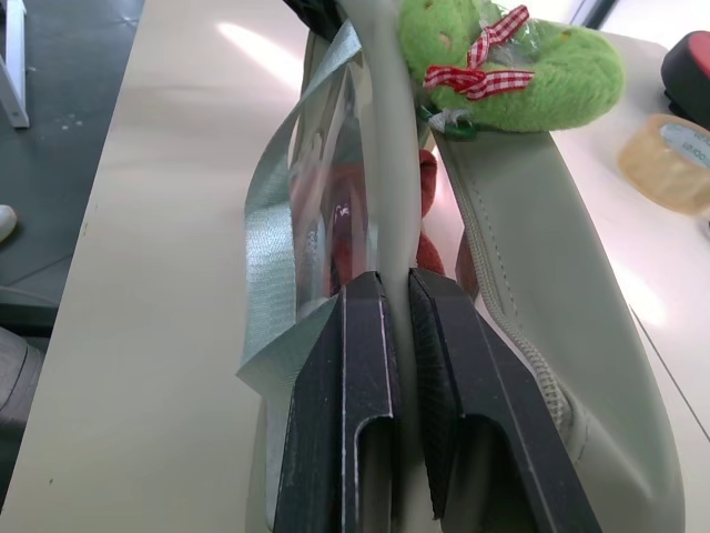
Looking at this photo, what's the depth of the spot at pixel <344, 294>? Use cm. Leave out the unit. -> 7.8
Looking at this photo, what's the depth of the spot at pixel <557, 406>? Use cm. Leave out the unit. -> 8.8
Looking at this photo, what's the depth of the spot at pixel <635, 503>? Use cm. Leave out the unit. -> 8.4
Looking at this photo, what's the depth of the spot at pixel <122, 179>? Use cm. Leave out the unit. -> 30.2
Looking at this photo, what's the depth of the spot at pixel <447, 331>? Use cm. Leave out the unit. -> 6.7
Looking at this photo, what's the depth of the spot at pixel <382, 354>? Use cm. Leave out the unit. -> 6.5
